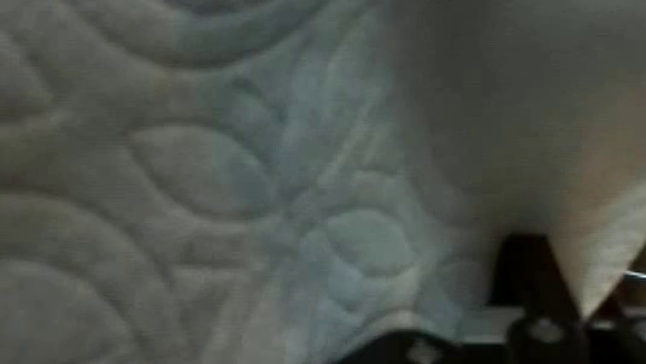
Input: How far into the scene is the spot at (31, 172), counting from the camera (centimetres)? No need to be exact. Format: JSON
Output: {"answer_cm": 10}
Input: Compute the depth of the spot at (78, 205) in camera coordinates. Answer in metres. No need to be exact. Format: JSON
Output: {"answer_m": 0.10}
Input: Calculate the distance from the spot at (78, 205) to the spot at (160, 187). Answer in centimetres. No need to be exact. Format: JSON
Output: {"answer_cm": 1}
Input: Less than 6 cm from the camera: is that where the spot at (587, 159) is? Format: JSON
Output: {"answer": false}
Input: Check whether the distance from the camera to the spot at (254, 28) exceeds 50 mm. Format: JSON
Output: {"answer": true}
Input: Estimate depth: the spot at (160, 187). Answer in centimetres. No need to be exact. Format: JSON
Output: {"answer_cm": 11}
